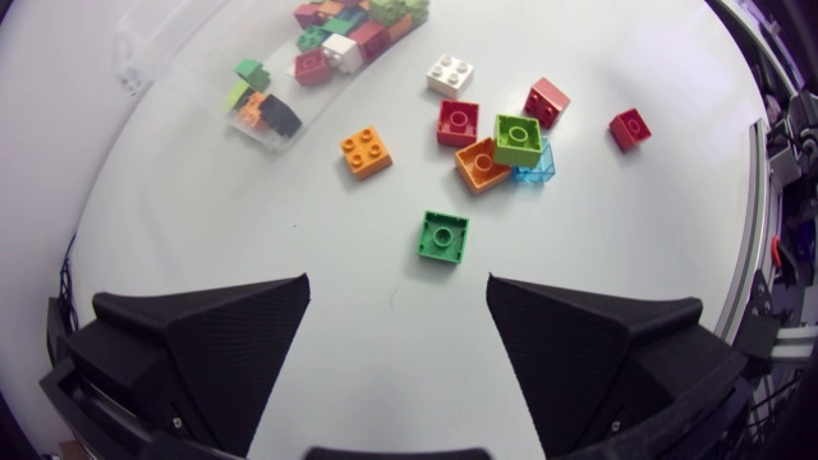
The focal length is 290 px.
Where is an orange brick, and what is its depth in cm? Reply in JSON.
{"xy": [367, 157], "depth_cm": 22.2}
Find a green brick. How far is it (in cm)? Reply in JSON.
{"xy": [441, 242], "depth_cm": 20.6}
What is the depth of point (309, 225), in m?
0.236
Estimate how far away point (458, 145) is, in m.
0.226
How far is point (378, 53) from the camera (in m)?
0.263
